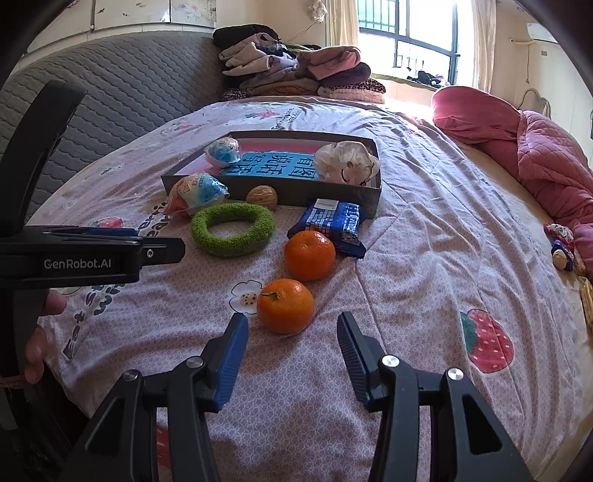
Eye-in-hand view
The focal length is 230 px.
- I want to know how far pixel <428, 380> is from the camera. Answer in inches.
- 2.6 inches
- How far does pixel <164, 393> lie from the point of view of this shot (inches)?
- 2.4 inches
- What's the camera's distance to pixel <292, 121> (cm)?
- 54.0 centimetres
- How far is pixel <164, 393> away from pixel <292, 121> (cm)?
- 64.0 centimetres
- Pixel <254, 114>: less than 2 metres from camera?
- yes
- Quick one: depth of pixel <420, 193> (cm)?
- 28.5 centimetres
